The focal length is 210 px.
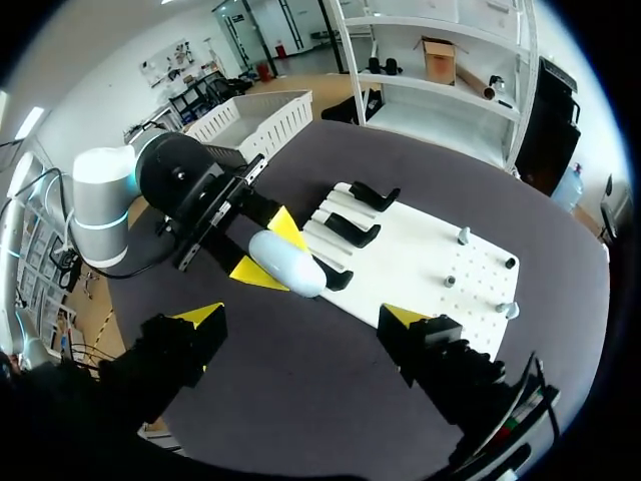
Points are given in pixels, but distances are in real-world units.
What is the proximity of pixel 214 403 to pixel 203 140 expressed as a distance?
2.181ft

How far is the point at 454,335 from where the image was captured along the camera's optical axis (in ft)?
0.20

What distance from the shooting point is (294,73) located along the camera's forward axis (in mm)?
3199

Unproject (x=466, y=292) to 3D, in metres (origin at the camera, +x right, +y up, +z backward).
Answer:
(0.177, -0.065, -0.183)

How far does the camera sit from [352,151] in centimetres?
36.5

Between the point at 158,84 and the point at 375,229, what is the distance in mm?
4562

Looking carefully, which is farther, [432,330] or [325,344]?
[325,344]

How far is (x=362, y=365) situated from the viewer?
0.604ft

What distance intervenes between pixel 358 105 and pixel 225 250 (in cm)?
156.2

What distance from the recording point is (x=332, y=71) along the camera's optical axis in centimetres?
290.3

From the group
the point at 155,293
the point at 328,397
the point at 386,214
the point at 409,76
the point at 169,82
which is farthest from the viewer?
the point at 169,82

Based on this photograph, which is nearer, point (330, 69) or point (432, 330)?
point (432, 330)

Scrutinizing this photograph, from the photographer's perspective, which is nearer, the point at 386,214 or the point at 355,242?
the point at 355,242

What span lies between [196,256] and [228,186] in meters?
0.20

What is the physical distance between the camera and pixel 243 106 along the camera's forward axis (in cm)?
57.8

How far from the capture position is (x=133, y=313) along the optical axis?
298 millimetres

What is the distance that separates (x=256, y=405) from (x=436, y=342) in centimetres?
22.6

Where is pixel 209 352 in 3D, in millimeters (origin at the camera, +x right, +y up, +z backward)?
(-43, -51, -74)

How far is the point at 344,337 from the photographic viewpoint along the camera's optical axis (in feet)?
0.68

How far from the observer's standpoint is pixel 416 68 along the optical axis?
3.326ft

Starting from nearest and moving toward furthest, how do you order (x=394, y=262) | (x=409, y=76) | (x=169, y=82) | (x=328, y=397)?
(x=328, y=397) < (x=394, y=262) < (x=409, y=76) < (x=169, y=82)

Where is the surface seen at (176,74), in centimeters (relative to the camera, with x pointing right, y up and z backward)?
(-252.2, 306.0, -258.8)

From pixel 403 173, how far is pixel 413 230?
0.374 ft
